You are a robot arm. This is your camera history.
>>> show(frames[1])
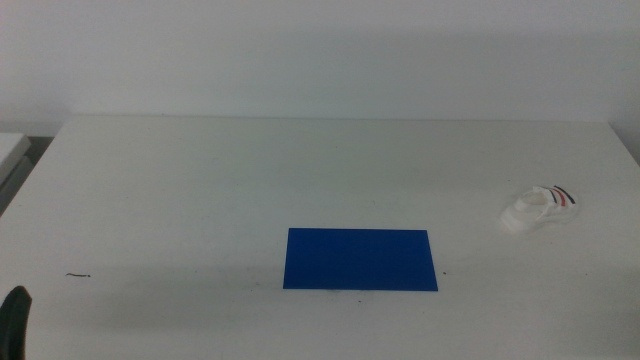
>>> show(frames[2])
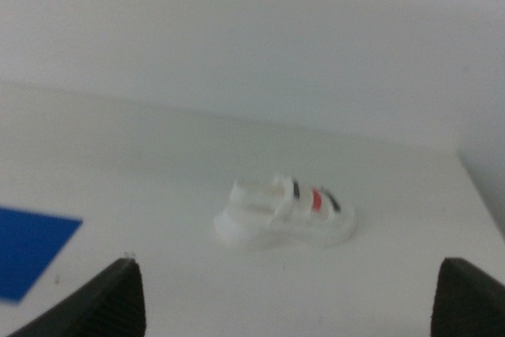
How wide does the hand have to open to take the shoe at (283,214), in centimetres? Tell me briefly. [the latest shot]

Somewhere near 6.0 cm.

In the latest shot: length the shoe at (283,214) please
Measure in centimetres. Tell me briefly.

It's 12.9 cm long.

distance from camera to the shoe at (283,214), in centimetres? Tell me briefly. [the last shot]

It's roughly 41.8 cm from the lens.

